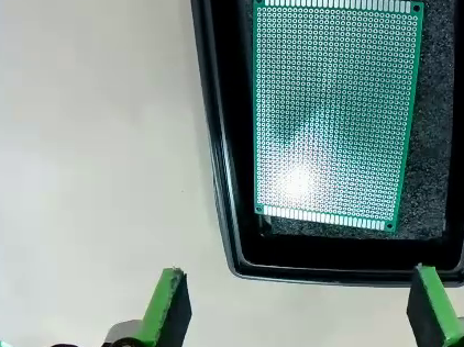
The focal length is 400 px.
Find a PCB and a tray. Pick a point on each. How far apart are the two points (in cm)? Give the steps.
PCB: pixel (335, 108), depth ~ 19.5 cm
Tray: pixel (217, 92), depth ~ 18.9 cm
Gap across the image ~ 5.9 cm
Depth gap = 19.5 - 18.9 = 0.6 cm
Total distance = sqrt(gap across the image**2 + depth gap**2) = sqrt(5.9**2 + 0.6**2) = 5.9 cm
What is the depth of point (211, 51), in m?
0.182
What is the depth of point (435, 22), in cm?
17.1
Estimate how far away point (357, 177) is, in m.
0.206
